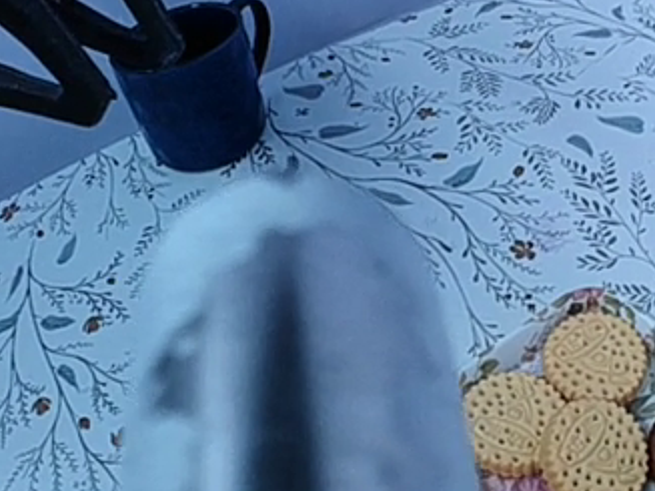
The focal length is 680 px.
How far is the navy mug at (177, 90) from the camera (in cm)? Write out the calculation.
True size ~ 8.2 cm
Edges: (128, 98), (256, 78)
Size in pixels = sqrt((256 - 128)**2 + (98 - 78)**2) = 130 px
Depth = focal length * true size / size in pixels = 680 * 8.2 / 130 = 42.9 cm
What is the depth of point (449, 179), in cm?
39.3
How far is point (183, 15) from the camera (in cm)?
42.9
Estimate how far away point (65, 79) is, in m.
0.195
